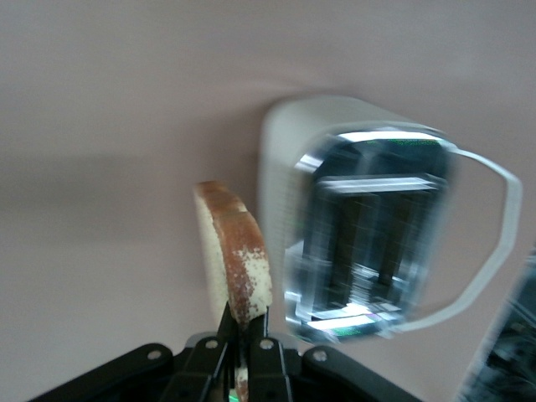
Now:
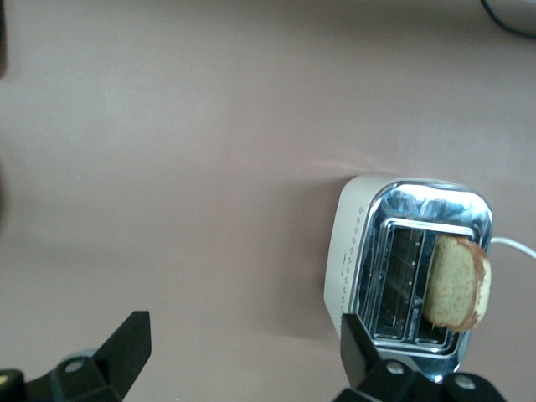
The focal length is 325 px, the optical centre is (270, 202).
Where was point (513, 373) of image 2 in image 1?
[456, 273]
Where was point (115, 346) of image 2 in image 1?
on the gripper
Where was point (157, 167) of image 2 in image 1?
[3, 127]
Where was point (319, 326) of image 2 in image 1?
hidden
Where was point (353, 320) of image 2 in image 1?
on the gripper
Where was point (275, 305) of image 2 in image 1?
hidden
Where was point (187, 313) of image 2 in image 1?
[114, 290]
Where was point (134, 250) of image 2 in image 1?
[19, 239]
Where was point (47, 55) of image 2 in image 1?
out of view
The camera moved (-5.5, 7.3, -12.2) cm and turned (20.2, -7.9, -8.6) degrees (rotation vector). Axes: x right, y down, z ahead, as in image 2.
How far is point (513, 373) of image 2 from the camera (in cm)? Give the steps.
Same point in image 1: (456, 273)
Lens distortion: small
Without the rotation = (456, 273) rotated by (-20.2, 7.9, 8.6) degrees = (538, 468)
Disparity in y = 468 - 373 = 95 px
Pixels from centre = 468 - 202 = 266 px
Depth = (focal length * move down - pixels from centre * move ahead) / disparity = (325 * 7.3 - 266 * (-12.2)) / 95 = (2372.5 - (-3245.2)) / 95 = 5617.7 / 95 = 59.1 cm
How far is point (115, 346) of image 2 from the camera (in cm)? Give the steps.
Same point in image 1: it moves with the camera, so can't triangulate
Depth ~ 11.8 cm
